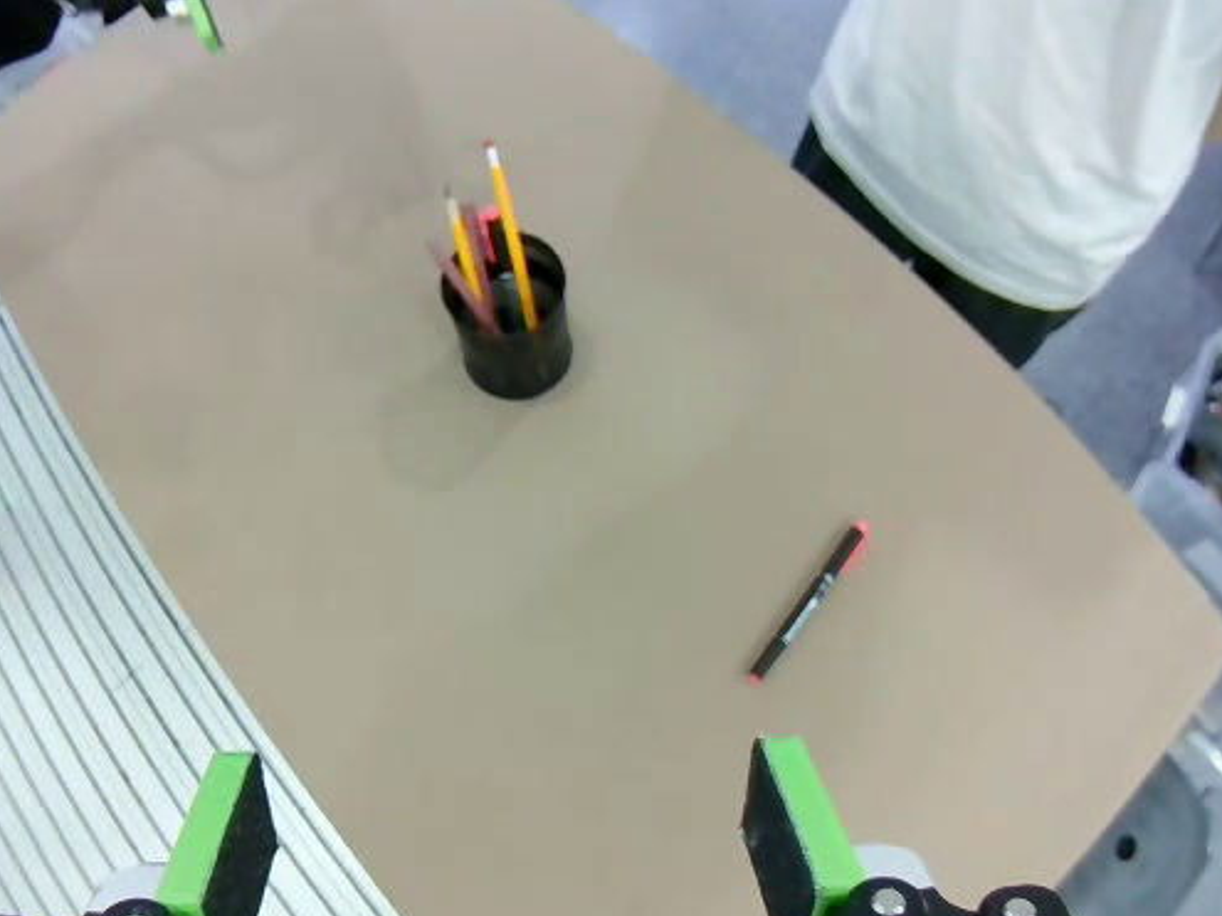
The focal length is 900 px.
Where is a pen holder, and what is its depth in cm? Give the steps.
Location: (519, 361)
Opposite edges: (497, 232), (514, 399)
Size in pixels = √((514 - 497)² + (399 - 232)²) = 168 px
Real size ≈ 12.1 cm
Distance = focal length × real size / size in pixels = 900 × 12.1 / 168 = 64.8 cm
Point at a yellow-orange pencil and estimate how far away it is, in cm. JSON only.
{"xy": [529, 312], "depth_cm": 61.0}
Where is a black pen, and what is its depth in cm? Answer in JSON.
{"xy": [847, 551], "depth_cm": 58.0}
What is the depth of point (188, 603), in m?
0.636
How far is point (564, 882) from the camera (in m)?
0.548
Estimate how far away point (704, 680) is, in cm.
57.7
